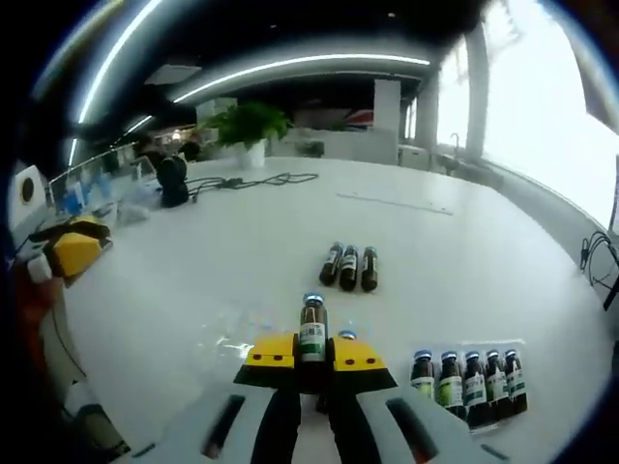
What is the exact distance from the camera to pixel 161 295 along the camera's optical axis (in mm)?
191

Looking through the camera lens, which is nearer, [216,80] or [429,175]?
[429,175]

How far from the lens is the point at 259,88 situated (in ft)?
13.606

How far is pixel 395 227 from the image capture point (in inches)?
13.73

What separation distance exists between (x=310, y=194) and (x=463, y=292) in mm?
402

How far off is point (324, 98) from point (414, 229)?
526.6cm

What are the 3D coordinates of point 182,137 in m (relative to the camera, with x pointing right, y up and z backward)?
(-3.837, 2.787, -4.273)

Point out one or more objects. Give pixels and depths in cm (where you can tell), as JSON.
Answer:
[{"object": "black cable", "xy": [262, 179]}, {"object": "small brown medicine bottle", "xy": [311, 328], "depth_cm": 10.5}, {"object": "clear plastic box", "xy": [236, 333]}, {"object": "potted plant", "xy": [247, 126], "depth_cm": 69.4}]

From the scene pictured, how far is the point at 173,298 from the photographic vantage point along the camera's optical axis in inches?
7.53

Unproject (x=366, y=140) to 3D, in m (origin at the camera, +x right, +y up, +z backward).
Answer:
(0.370, 0.759, -1.452)

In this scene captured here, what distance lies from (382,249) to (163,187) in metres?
0.563

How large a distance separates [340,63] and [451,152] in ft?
9.824

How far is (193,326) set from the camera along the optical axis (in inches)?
6.41

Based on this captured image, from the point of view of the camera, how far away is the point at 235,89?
13.382 feet

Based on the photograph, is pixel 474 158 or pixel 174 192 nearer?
pixel 174 192

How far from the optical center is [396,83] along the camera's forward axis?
12.443ft

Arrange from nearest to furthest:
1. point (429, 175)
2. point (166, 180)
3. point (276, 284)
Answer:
point (276, 284) → point (166, 180) → point (429, 175)

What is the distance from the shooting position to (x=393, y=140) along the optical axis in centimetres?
142.2
